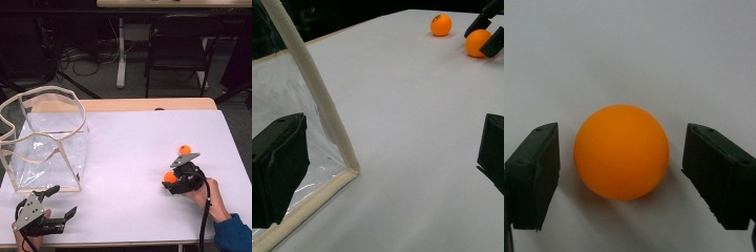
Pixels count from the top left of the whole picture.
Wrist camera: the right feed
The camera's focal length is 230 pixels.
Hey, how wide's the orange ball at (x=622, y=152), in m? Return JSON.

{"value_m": 0.038}

